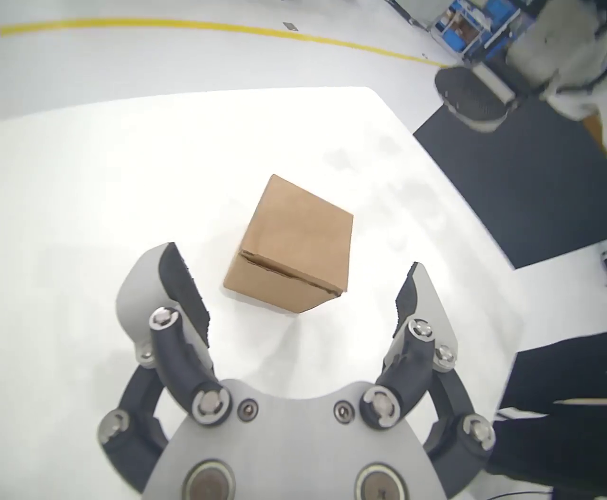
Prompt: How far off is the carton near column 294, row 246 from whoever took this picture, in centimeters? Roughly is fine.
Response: 16 cm

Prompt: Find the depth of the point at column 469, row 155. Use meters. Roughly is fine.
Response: 0.87 m

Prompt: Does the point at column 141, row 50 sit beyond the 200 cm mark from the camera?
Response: no

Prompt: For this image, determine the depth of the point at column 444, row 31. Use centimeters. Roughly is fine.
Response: 475 cm

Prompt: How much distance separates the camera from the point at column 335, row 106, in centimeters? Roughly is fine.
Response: 42 cm

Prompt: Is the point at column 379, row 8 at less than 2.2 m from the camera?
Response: no

